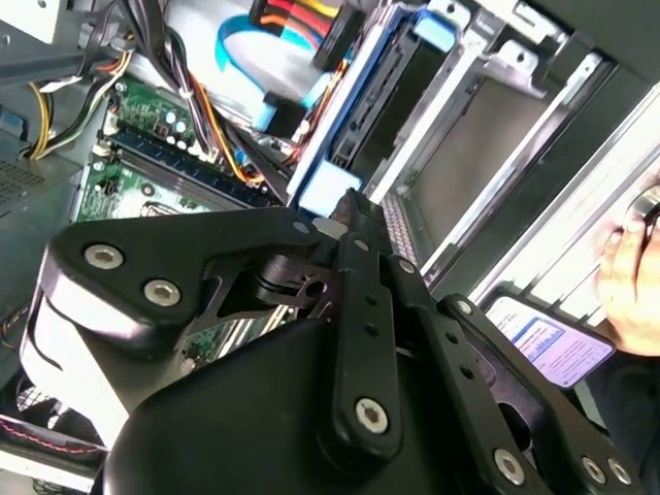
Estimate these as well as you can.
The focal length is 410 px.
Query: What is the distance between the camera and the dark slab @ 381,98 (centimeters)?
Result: Close to 18.3 centimeters.
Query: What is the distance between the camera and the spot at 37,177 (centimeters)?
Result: Close to 31.3 centimeters.
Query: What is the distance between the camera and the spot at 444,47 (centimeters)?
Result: Close to 16.3 centimeters.
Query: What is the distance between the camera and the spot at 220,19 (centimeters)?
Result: Close to 30.1 centimeters.
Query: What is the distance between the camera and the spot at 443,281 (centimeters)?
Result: Close to 20.3 centimeters.
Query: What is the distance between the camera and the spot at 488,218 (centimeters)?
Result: Close to 18.7 centimeters.
